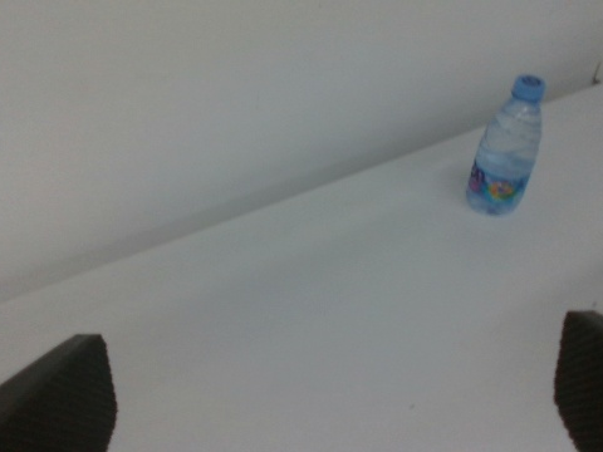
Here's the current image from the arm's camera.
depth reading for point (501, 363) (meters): 0.54
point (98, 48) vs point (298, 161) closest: point (98, 48)
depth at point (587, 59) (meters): 0.99
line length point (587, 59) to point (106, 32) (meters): 0.83
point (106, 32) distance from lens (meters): 0.52
